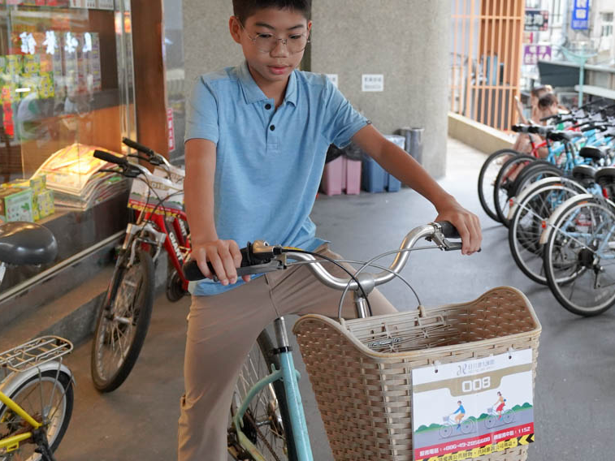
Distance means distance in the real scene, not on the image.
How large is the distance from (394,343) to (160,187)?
230 cm

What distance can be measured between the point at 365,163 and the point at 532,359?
22.8ft

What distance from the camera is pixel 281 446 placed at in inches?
80.8

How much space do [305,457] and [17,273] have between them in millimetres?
2593

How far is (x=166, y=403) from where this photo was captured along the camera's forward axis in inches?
131

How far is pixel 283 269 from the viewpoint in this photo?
173 cm

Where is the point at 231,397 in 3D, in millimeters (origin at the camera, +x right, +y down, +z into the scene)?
(-181, 408, 1999)

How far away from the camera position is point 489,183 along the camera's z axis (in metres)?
7.76

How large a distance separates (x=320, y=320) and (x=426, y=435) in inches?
9.2

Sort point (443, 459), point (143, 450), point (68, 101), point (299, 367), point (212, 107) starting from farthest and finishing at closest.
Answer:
point (68, 101) → point (299, 367) → point (143, 450) → point (212, 107) → point (443, 459)

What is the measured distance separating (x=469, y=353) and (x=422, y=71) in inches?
296

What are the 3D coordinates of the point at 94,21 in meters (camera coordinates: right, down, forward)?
(-1.22, -1.21, 4.89)

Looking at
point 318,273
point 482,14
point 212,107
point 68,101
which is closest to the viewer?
point 318,273

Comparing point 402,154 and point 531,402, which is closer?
point 531,402

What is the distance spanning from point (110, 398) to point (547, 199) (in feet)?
9.89

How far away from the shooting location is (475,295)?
188 inches

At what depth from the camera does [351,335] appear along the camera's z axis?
1141 millimetres

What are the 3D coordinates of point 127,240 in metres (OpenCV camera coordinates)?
(-0.74, 0.04, 3.48)

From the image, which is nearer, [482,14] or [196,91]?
[196,91]

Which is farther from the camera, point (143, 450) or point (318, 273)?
point (143, 450)

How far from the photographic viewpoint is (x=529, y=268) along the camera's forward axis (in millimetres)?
5118

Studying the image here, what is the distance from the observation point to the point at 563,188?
4.94 metres

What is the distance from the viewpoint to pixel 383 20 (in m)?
8.13
